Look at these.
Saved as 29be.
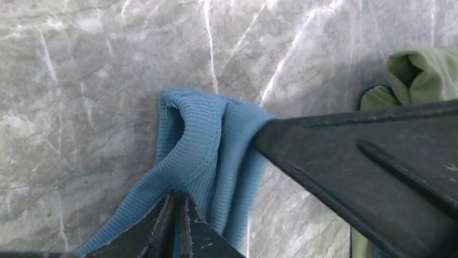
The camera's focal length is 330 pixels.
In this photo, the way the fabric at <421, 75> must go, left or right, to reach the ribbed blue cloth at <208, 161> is left.
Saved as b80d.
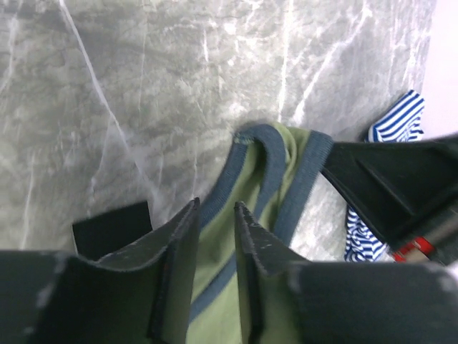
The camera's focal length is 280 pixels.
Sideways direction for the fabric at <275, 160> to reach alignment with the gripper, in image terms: left.
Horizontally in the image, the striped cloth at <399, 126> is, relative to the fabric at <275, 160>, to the right.
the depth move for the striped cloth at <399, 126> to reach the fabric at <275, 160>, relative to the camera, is closer
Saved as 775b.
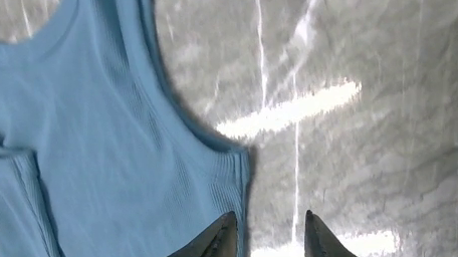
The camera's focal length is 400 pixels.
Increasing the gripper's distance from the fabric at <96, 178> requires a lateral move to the right.
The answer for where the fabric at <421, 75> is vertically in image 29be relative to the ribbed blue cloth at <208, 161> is up.
